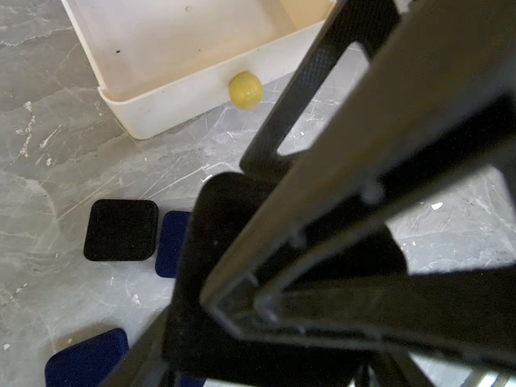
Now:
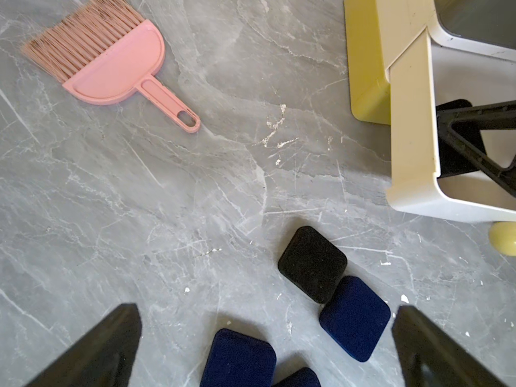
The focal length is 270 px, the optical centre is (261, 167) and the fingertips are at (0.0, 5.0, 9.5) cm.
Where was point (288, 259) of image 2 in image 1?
[87, 245]
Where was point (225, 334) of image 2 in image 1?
[55, 359]
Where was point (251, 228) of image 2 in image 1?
[50, 241]
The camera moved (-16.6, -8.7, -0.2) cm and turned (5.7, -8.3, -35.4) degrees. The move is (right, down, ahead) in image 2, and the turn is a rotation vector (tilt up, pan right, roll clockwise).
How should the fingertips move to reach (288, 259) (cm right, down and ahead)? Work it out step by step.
Same point in image 1: (87, 245)
Lens distortion: small
Without the rotation = (87, 245) rotated by (-5.7, 8.3, 35.4) degrees = (115, 168)
Disparity in x = 115 - 288 = -173 px
Pixels from centre = 115 - 261 = -146 px
Depth = (focal length * move right - pixels from centre * move ahead) / disparity = (270 * (-16.6) - (-146) * (-0.2)) / (-173) = (-4482 - 29.2) / (-173) = -4511.2 / (-173) = 26.1 cm
Right of the camera ~ 2.6 cm
Down from the camera ~ 8.3 cm
Offset = (right, down, depth) - fingertips = (2.6, 8.3, 26.1) - (0.0, 5.0, 9.5) = (2.6, 3.3, 16.6) cm
Between the fingers? no
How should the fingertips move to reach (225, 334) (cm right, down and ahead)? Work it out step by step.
Same point in image 1: (55, 359)
Lens distortion: small
Without the rotation = (55, 359) rotated by (-5.7, 8.3, 35.4) degrees = (29, 237)
Disparity in x = 29 - 225 = -196 px
Pixels from centre = 29 - 261 = -232 px
Depth = (focal length * move right - pixels from centre * move ahead) / disparity = (270 * (-16.6) - (-232) * (-0.2)) / (-196) = (-4482 - 46.4) / (-196) = -4528.4 / (-196) = 23.1 cm
Right of the camera ~ -3.2 cm
Down from the camera ~ 13.4 cm
Offset = (right, down, depth) - fingertips = (-3.2, 13.4, 23.1) - (0.0, 5.0, 9.5) = (-3.2, 8.4, 13.6) cm
Between the fingers? no
